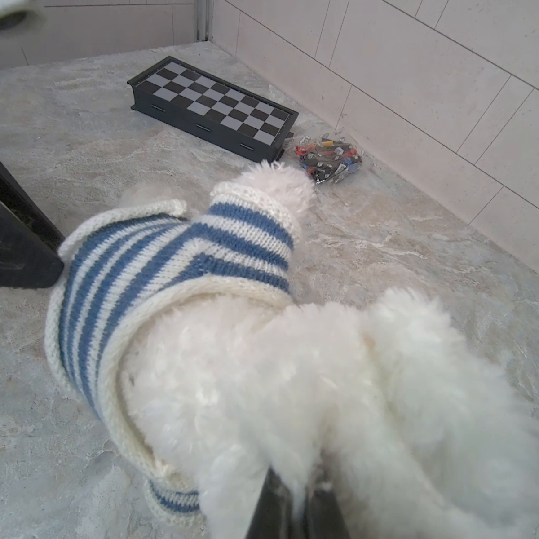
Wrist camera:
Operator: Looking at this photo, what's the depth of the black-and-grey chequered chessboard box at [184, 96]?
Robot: It's about 48.3 cm away.
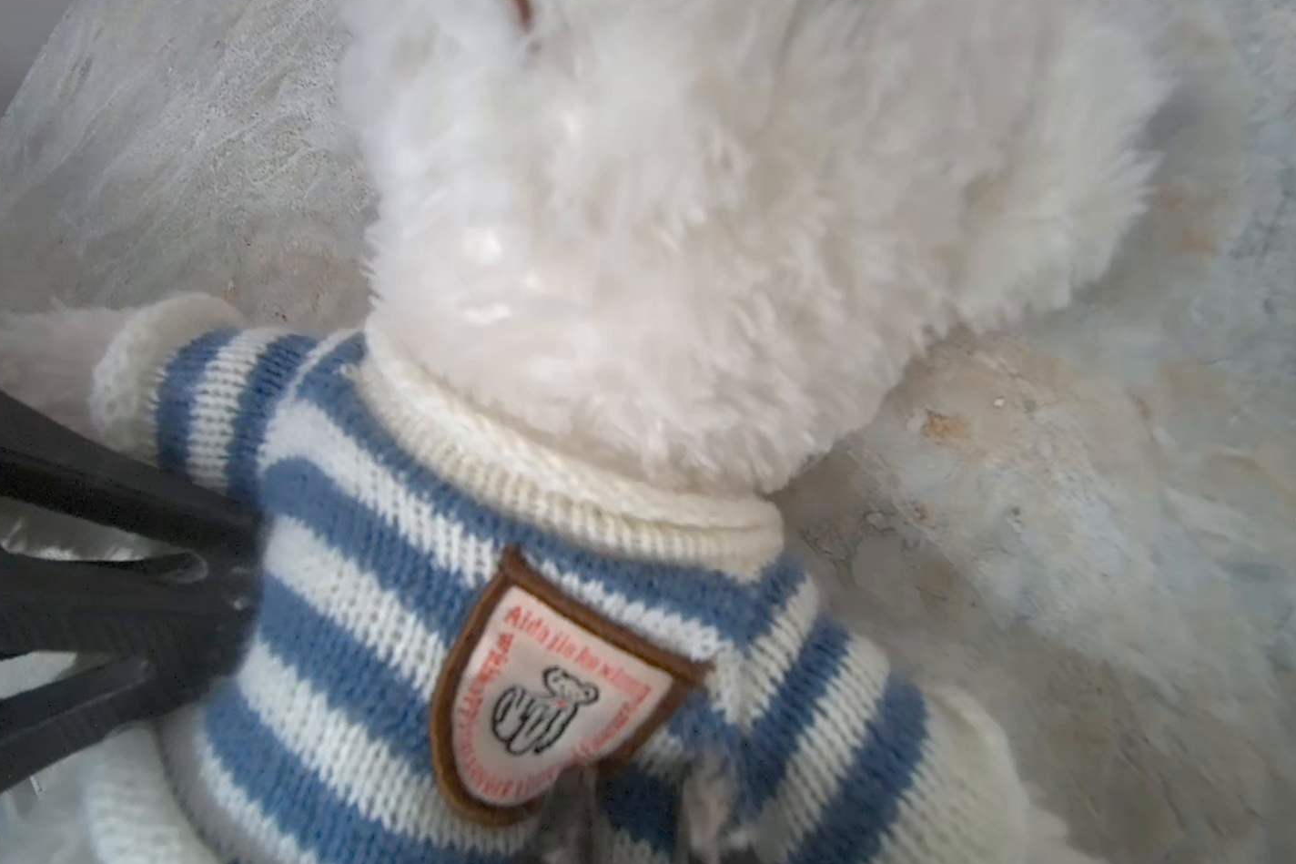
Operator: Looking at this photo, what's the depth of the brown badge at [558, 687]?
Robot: It's about 8.4 cm away.
